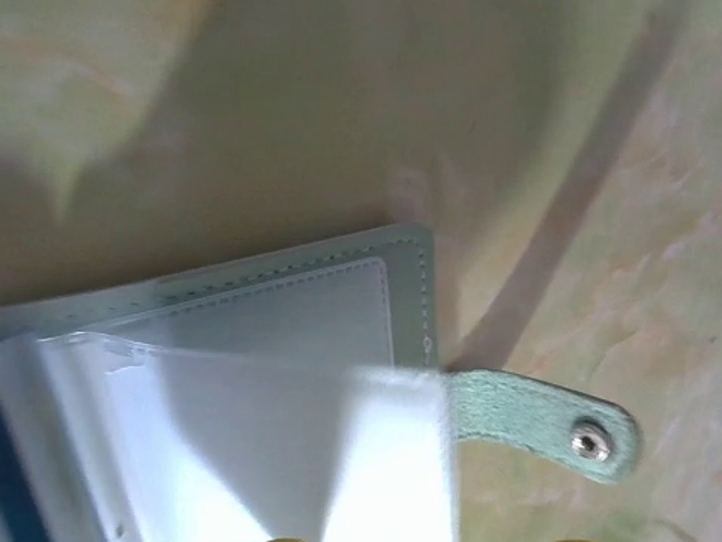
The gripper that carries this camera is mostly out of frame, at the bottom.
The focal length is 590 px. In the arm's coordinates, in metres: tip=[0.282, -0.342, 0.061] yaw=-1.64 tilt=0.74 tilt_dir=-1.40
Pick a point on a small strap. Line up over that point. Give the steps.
Small strap: pixel (542, 421)
Where the gripper would land: (305, 442)
Gap right in the image ≈ 0.057 m
Gap up in the image ≈ -0.007 m (measured in the arm's xy plane; from this camera angle, the point appears above the landing spot)
Image right, in the arm's axes = (cos(yaw), sin(yaw)) = (cos(-1.64), sin(-1.64)) = (-0.069, -0.998)
Image up, in the arm's axes = (-sin(yaw), cos(yaw)) = (0.998, -0.069)
Move = gap right × image right + gap up × image up = 0.057 × (-0.069, -0.998) + (-0.007) × (0.998, -0.069) = (-0.011, -0.056) m
Goal = tip + move = (0.282, -0.342) + (-0.011, -0.056) = (0.271, -0.398) m
Length of the move = √((-0.011)² + (-0.056)²) = 0.057 m
Lined up before the move (within 0.02 m)? 0.057 ≥ 0.02, so no
